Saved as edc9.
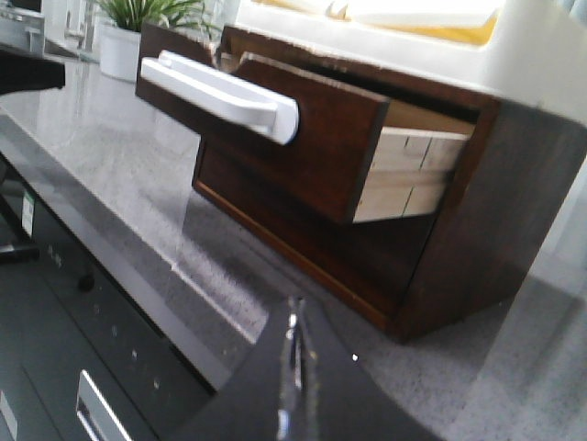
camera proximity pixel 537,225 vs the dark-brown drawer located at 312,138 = the dark-brown drawer located at 312,138
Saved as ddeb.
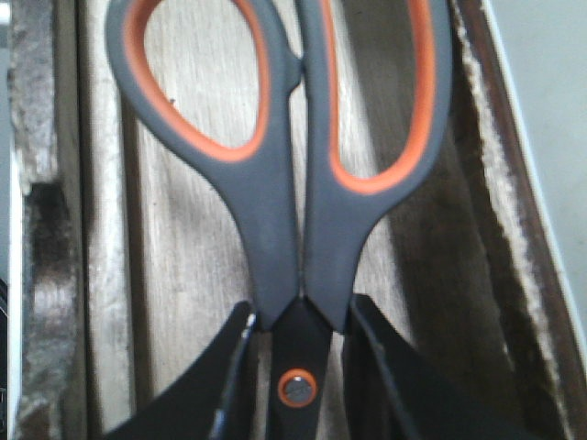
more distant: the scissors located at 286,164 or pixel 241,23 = pixel 241,23
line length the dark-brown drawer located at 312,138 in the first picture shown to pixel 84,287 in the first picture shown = 41.6 cm
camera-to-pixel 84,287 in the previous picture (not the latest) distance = 56.8 cm
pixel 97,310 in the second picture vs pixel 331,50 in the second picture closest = pixel 331,50 in the second picture
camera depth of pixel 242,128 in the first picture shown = 34.3 cm
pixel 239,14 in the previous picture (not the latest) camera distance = 51.1 cm
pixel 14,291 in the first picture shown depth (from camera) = 79.0 cm
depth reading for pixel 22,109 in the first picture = 73.1 cm
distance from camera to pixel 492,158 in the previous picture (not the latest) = 33.7 cm
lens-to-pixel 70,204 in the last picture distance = 10.4 cm
